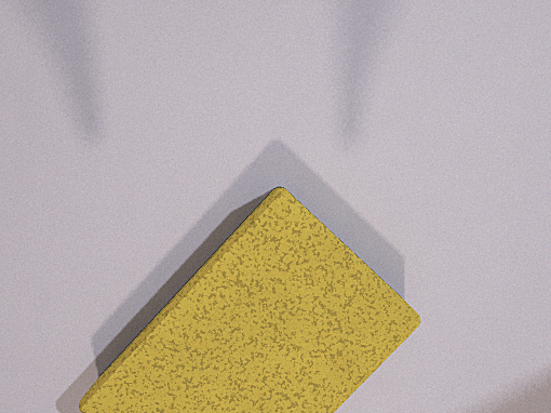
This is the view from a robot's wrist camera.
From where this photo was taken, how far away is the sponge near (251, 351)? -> 182 millimeters
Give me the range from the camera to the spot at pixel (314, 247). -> 179 millimeters
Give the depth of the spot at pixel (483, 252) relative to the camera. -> 205 millimeters
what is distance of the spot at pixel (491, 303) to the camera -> 207 millimeters
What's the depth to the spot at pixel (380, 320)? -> 181 millimeters
